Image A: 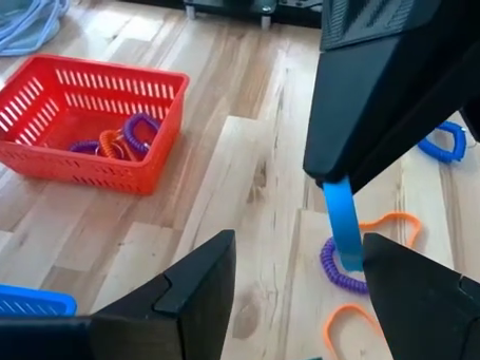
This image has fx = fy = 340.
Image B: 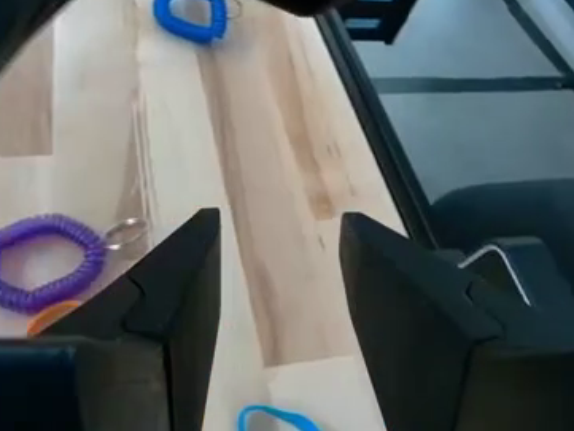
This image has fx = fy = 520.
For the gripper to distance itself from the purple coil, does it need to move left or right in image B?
Right
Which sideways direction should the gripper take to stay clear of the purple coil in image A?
Left
